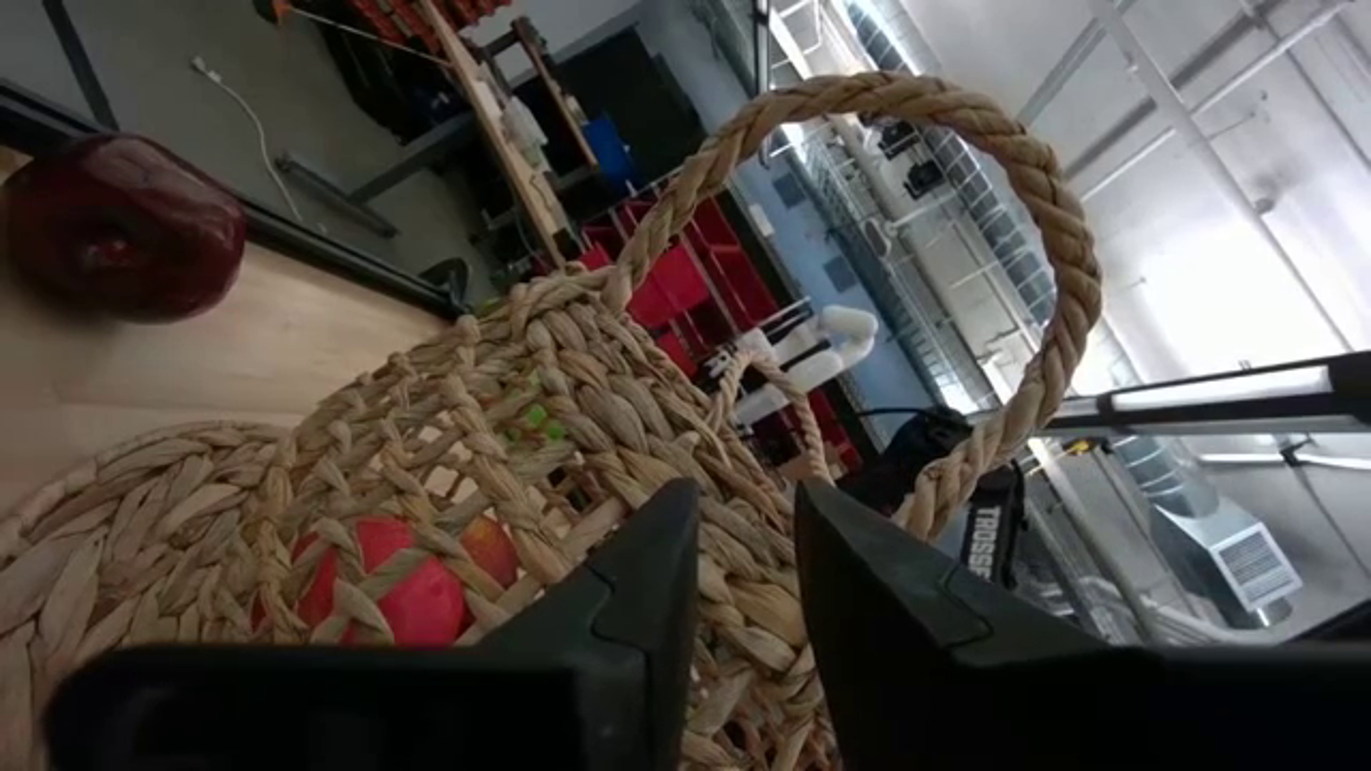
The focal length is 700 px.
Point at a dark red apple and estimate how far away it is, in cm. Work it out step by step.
Pixel: (118, 225)
Edges: (123, 135), (123, 318)
Apparent size = 318 − 135 = 183 px
Physical size ≈ 7.2 cm
Depth = focal length × physical size ÷ apparent size = 700 × 7.2 ÷ 183 = 27.5 cm
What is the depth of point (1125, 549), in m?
3.678
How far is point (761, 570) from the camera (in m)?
0.174
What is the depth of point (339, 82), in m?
3.080
